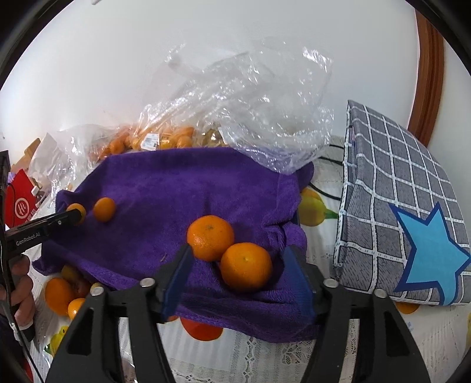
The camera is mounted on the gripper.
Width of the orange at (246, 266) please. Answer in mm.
39 mm

